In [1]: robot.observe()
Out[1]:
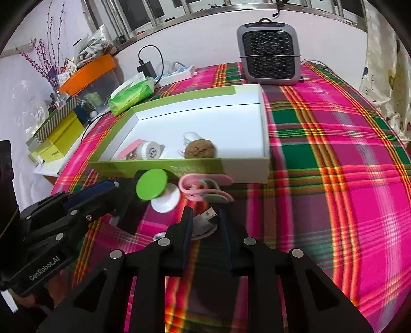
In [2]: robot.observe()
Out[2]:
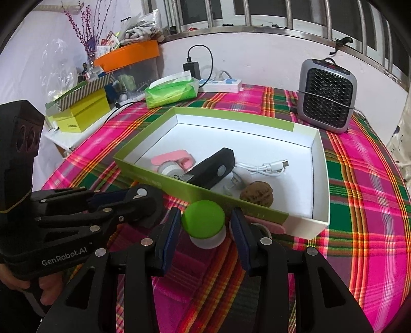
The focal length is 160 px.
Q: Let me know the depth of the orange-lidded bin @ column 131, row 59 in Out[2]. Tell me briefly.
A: Close to 0.403 meters.
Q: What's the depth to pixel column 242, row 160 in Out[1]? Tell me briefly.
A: I'd say 0.119 meters.
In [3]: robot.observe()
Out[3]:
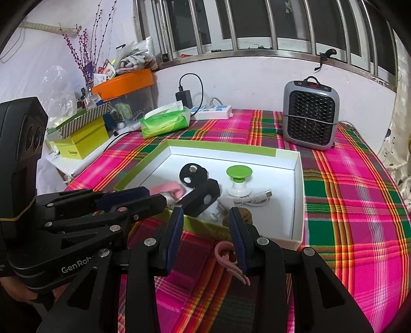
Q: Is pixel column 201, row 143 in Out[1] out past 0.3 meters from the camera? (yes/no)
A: No.
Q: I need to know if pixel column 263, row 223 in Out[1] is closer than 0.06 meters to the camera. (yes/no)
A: No.
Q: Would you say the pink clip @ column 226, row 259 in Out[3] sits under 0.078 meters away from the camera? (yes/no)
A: No.
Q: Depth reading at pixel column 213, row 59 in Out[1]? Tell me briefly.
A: Roughly 0.458 meters from the viewpoint.
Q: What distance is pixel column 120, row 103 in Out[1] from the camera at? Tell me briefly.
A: Around 0.364 meters.
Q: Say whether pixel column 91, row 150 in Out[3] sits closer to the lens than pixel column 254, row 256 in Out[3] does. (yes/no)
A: No.
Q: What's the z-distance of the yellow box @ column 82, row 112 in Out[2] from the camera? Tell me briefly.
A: 0.356 meters or so.
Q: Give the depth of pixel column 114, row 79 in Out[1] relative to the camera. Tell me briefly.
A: Roughly 0.521 meters from the viewpoint.
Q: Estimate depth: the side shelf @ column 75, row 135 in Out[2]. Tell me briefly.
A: Looks like 0.374 meters.
